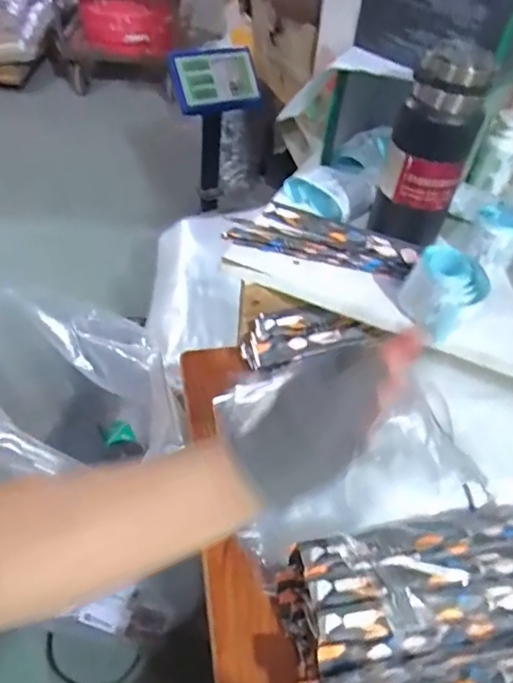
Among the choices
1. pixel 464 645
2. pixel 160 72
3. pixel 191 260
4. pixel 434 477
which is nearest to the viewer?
pixel 464 645

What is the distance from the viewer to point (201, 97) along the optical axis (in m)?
1.359

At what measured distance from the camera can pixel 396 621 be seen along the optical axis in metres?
0.396

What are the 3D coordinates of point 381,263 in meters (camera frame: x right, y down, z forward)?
(0.141, -0.088, 0.591)

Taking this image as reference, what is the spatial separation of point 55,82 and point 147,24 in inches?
16.95

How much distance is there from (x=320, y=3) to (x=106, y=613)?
1239 millimetres

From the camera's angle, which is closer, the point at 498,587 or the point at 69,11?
the point at 498,587

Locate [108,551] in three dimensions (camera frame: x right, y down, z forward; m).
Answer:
(-0.087, 0.124, 0.309)

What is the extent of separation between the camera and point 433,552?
0.429m

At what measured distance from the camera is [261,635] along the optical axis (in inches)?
17.34

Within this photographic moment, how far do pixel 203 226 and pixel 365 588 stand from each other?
85.8 cm

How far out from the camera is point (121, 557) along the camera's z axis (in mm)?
311

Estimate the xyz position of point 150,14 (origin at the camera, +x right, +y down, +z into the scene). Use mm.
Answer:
(-403, -1243, 1991)

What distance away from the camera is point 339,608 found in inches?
15.44

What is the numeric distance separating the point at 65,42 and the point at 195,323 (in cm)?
186.3

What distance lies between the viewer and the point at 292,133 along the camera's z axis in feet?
5.368

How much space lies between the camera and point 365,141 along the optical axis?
688 millimetres

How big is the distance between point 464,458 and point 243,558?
22.8 centimetres

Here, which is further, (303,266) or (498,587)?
(303,266)

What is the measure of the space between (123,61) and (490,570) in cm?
224.3

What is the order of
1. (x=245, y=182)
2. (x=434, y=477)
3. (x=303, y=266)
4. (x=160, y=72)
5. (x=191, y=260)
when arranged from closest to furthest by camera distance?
(x=434, y=477) → (x=303, y=266) → (x=191, y=260) → (x=245, y=182) → (x=160, y=72)

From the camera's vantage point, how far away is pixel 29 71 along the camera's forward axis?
205.1 centimetres

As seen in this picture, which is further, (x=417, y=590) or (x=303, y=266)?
(x=303, y=266)
